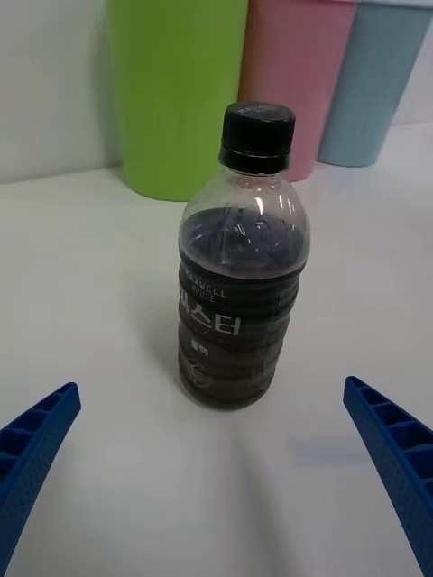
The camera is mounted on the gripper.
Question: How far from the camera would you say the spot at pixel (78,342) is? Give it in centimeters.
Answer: Roughly 27.9 cm.

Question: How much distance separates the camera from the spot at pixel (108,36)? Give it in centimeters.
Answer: Roughly 38.5 cm.

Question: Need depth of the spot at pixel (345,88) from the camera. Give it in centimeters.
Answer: It's about 53.6 cm away.

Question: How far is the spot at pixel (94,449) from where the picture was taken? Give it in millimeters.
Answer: 213 mm.

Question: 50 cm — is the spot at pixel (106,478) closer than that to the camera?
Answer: Yes.

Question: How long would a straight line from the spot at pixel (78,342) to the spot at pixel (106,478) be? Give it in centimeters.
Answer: Close to 11.2 cm.

